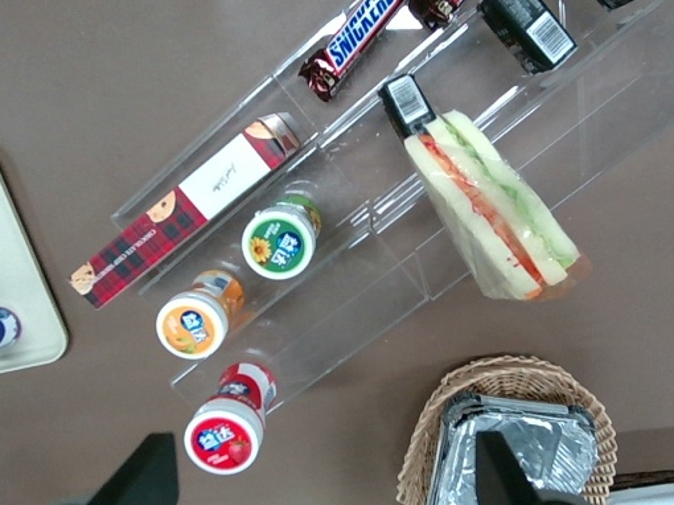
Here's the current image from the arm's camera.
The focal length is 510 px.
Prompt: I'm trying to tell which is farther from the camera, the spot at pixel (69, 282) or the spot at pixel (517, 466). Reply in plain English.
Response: The spot at pixel (69, 282) is deeper.

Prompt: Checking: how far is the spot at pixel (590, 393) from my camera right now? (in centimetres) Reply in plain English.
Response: About 53.2 cm.

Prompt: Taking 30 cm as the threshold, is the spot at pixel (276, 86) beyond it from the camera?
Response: Yes.

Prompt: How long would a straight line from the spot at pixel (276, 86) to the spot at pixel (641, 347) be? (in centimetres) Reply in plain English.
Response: Just about 49.4 cm.

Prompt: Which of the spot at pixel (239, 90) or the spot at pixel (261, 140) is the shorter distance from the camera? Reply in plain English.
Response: Pretty sure it's the spot at pixel (261, 140).

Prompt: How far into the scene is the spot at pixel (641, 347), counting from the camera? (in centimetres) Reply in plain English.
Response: About 55.9 cm.

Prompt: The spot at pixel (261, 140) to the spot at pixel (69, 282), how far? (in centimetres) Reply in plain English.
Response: Close to 32.5 cm.

